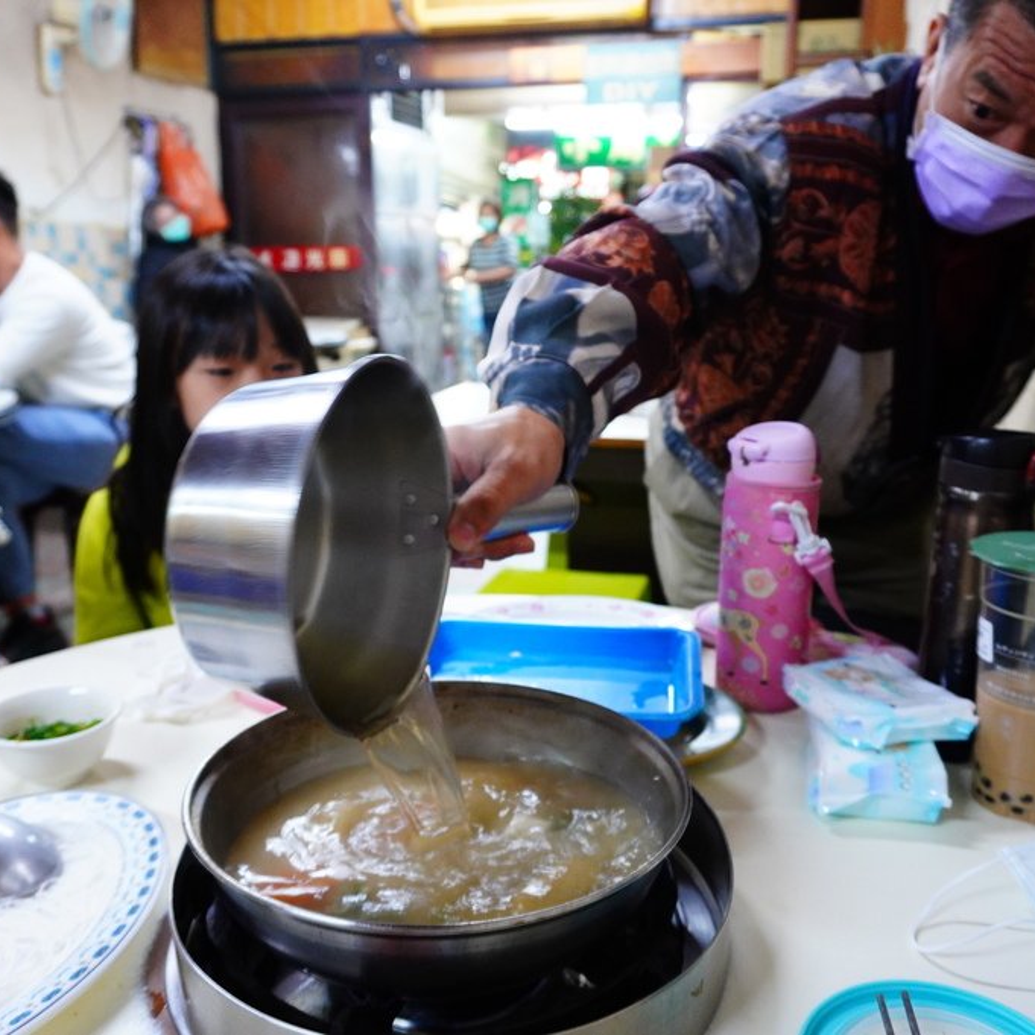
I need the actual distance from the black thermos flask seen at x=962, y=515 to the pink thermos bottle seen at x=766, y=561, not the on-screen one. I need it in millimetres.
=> I'd say 125 mm.
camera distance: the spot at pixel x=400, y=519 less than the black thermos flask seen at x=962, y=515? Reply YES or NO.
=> YES
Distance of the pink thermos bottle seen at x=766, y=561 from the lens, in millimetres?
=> Maybe 798 mm.
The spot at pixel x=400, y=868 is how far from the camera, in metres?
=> Estimated at 0.629 m.
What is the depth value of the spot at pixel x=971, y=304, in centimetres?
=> The depth is 99.0 cm.
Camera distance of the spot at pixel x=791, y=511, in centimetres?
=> Approximately 77.9 cm.
